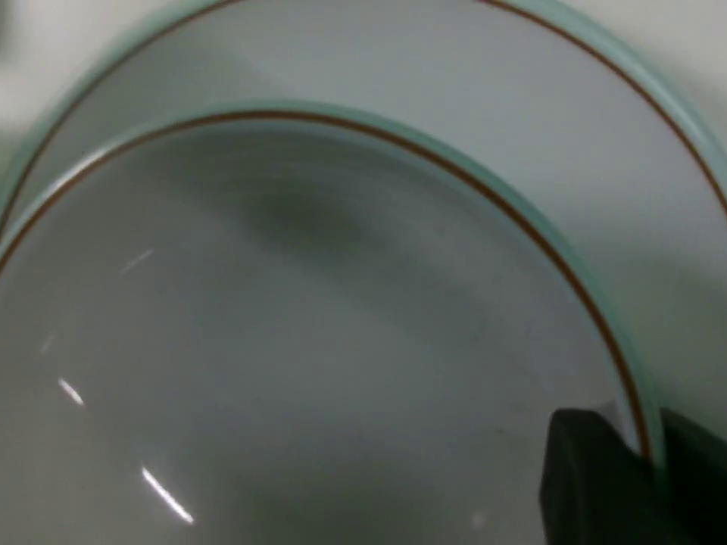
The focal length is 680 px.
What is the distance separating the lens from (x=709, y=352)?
152 millimetres

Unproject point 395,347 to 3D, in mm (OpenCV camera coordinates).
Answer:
(7, 16, 143)

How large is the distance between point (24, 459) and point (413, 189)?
0.10 m

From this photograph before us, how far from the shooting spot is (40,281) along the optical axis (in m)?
0.14

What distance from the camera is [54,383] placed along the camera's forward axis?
0.490 feet

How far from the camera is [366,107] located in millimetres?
148

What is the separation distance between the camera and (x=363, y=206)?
0.14m

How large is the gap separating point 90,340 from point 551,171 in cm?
10.6

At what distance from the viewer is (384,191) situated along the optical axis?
0.14 metres

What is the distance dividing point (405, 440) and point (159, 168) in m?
0.07

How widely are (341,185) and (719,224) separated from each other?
0.268 feet

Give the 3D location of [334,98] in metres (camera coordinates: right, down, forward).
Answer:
(-0.006, -0.038, 0.149)

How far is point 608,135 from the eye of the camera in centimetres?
14.7

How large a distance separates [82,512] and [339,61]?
11.2 cm

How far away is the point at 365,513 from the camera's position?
0.479ft

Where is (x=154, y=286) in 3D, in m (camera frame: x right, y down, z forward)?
(-0.045, 0.003, 0.148)

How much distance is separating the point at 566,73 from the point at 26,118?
0.14m

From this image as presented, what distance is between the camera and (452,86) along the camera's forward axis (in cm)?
14.7
